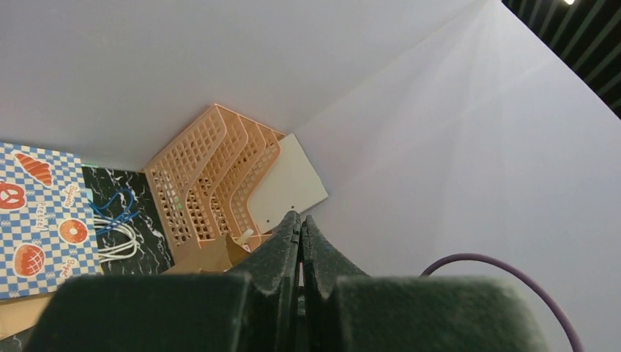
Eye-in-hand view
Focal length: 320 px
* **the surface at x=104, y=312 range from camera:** 3.1 centimetres
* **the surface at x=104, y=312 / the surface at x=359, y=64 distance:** 93.2 centimetres
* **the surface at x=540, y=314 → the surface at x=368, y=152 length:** 55.2 centimetres
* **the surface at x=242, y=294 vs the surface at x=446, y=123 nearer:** the surface at x=242, y=294
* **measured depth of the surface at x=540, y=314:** 68.7 centimetres
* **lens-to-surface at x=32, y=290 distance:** 46.3 centimetres
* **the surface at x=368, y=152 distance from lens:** 91.6 centimetres
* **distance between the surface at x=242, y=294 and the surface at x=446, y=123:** 89.4 centimetres
